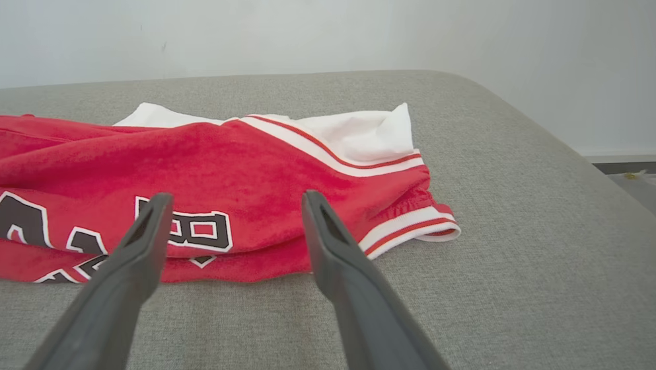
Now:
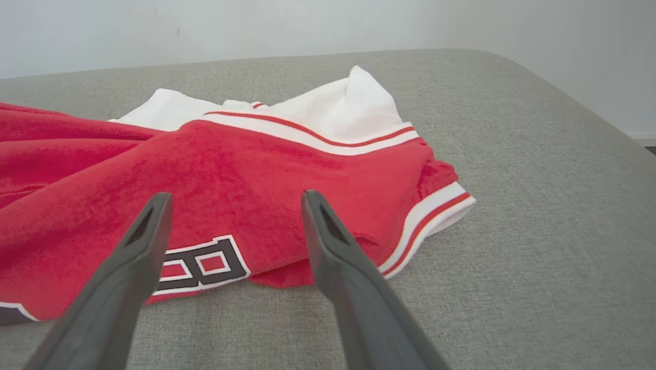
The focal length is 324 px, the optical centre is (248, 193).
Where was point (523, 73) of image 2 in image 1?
[483, 93]
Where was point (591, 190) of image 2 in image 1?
[534, 200]
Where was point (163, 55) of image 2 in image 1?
[149, 69]
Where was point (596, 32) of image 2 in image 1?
[556, 56]
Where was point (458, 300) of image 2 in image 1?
[407, 297]
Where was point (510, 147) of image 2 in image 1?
[464, 162]
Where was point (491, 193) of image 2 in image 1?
[442, 203]
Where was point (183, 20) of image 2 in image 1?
[169, 37]
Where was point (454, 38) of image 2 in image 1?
[425, 60]
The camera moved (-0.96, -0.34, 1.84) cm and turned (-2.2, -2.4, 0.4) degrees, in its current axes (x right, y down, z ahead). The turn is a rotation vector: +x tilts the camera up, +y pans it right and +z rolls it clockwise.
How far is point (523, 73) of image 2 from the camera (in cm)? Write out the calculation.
In image 1: (483, 93)
Lens distortion: too large to triangulate
Estimated depth ≈ 38.2 cm
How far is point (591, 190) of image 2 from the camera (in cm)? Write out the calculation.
In image 1: (534, 200)
Lens distortion: too large to triangulate
Estimated depth ≈ 22.0 cm
